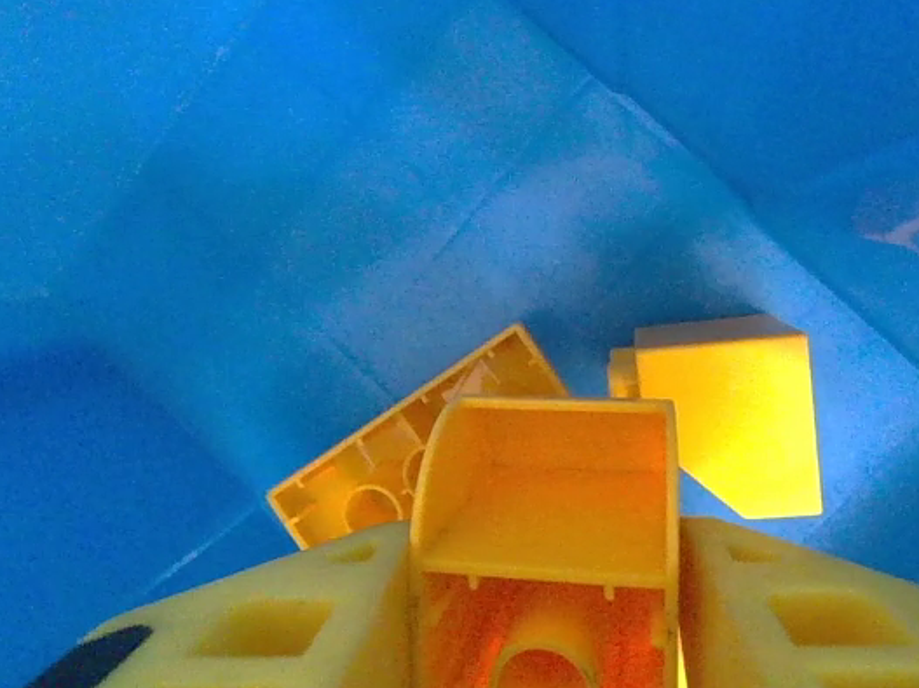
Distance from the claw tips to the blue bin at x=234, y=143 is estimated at 0.120 m.
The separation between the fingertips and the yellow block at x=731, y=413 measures 0.042 m.
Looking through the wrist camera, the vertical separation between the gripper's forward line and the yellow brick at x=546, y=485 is 0.006 m up.
